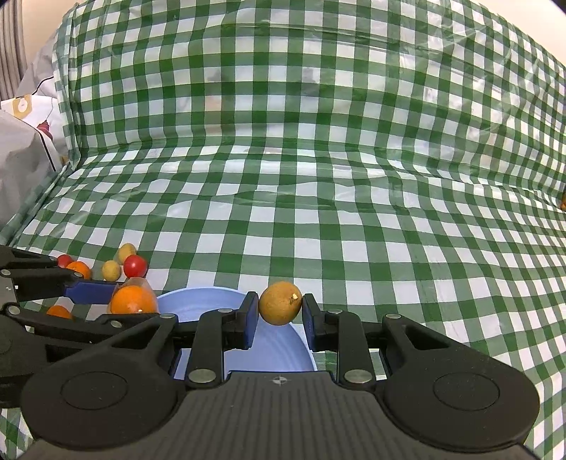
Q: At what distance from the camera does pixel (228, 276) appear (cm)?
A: 29.7
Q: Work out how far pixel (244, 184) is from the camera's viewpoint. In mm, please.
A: 419
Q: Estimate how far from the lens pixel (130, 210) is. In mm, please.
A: 365
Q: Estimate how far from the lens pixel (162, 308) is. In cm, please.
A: 24.4
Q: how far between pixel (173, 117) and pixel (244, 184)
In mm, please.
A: 227
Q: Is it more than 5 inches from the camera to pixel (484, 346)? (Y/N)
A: Y
